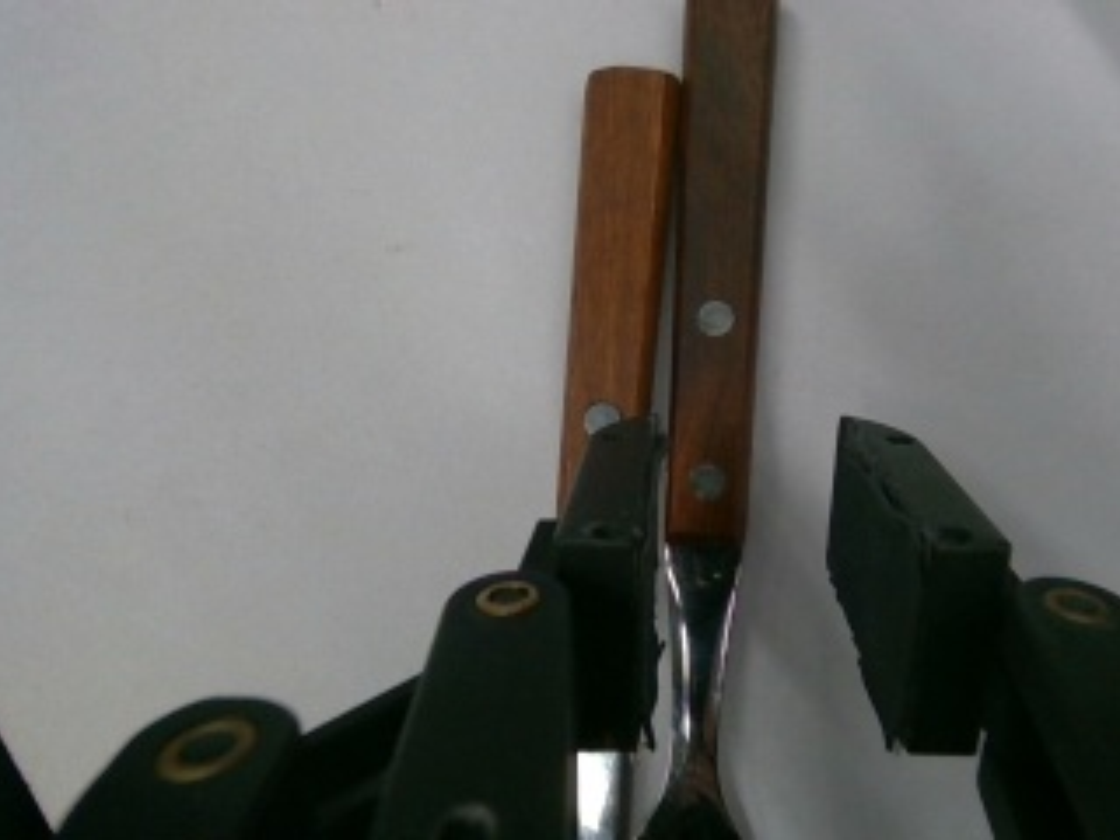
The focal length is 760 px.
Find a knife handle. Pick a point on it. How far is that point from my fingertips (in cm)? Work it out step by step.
Where the fingertips would meet: pixel (731, 464), depth ~ 11.2 cm
Knife handle: pixel (628, 145), depth ~ 12.7 cm
Ahead = object depth - fingertip depth = 12.7 - 11.2 = 1.5 cm
Right of the fingertips ~ -1.6 cm
Down from the fingertips ~ -5.2 cm
Total distance = sqrt(ahead**2 + right**2 + down**2) = sqrt(1.5**2 + (-1.6)**2 + (-5.2)**2) = 5.6 cm
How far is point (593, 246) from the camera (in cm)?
12.6
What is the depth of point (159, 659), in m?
0.135
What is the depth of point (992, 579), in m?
0.070
